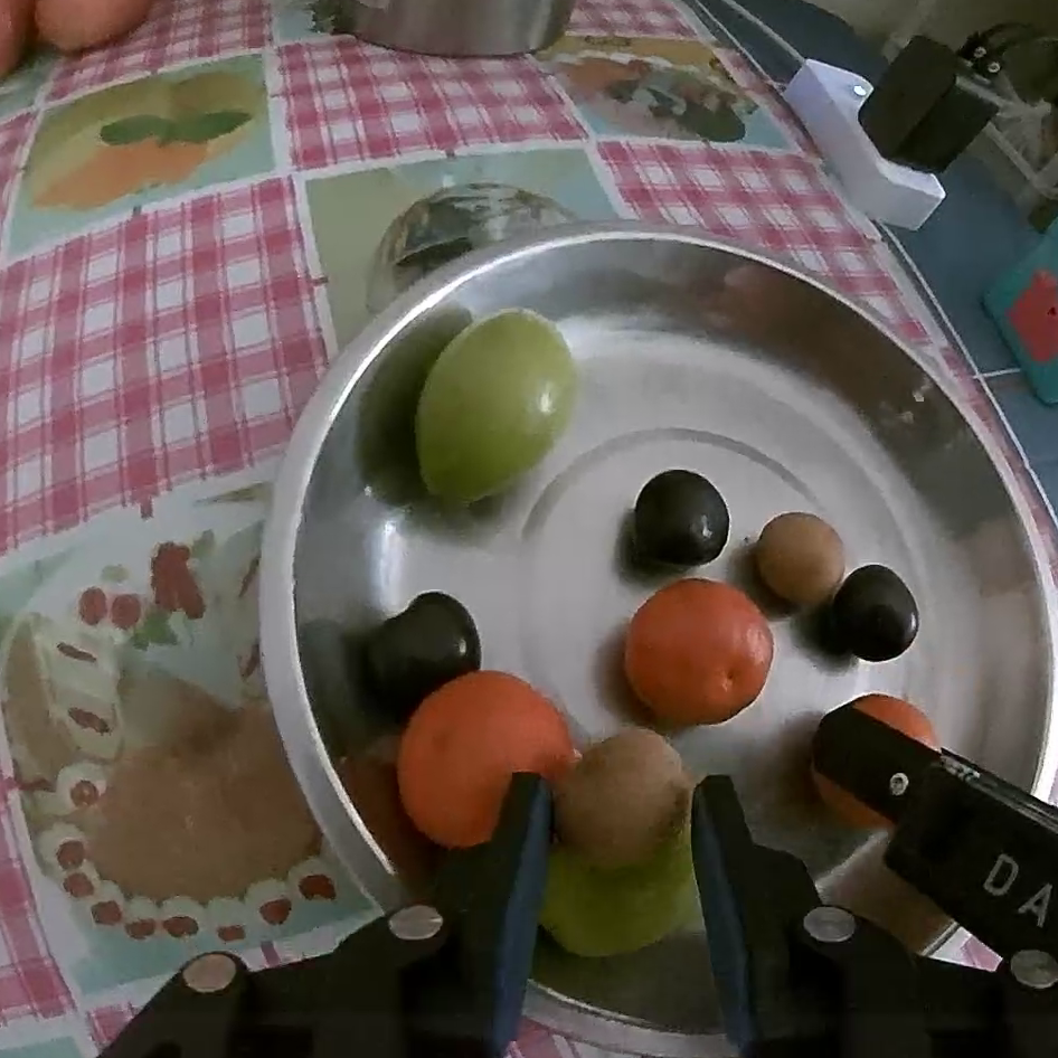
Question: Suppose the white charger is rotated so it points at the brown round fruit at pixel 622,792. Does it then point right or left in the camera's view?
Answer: left

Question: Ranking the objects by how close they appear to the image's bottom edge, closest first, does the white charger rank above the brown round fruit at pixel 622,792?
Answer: no

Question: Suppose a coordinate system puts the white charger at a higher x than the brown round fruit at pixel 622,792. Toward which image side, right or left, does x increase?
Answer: right

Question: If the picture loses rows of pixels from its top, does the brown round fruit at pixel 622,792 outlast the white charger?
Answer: yes

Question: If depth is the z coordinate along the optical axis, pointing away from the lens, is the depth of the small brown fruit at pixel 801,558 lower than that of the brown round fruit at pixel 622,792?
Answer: no

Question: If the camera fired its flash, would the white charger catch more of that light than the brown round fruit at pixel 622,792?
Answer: no

